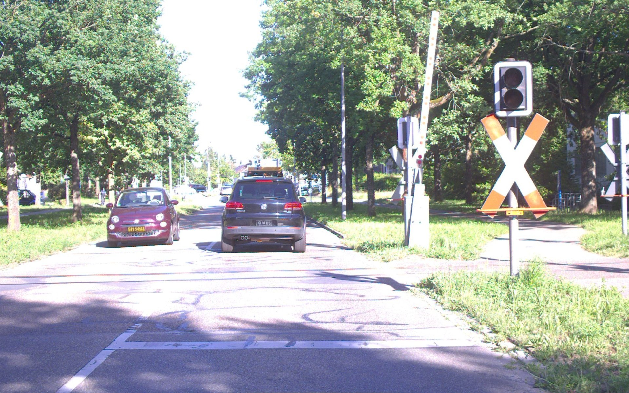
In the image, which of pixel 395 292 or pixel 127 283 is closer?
pixel 395 292

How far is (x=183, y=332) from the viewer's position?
37.8 feet

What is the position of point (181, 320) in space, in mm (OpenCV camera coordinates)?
(-1441, 1406, 12378)

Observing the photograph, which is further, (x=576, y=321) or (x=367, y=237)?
(x=367, y=237)

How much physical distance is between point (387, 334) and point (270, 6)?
24810mm

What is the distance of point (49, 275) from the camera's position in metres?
19.0

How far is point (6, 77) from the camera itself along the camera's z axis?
1342 inches

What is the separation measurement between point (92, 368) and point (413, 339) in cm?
322

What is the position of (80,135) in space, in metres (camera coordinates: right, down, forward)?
(-9.90, -2.40, 47.82)

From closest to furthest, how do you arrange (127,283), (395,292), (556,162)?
(395,292)
(127,283)
(556,162)

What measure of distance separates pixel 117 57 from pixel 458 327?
23.9 meters

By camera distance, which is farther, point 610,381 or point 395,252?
point 395,252

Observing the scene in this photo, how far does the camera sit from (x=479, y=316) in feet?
39.6

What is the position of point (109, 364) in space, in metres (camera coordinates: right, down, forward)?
(-1.68, 1.41, 9.27)

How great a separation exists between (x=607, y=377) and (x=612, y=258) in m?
13.4

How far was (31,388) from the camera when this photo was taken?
818 cm

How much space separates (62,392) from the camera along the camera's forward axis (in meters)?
8.00

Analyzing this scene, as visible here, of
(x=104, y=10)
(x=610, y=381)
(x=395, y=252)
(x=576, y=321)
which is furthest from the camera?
(x=104, y=10)

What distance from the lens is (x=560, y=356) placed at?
9098mm

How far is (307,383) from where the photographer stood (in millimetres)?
8356

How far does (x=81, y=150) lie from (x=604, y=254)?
111 feet

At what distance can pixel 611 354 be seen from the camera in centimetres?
902

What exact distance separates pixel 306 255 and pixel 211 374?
14010 mm
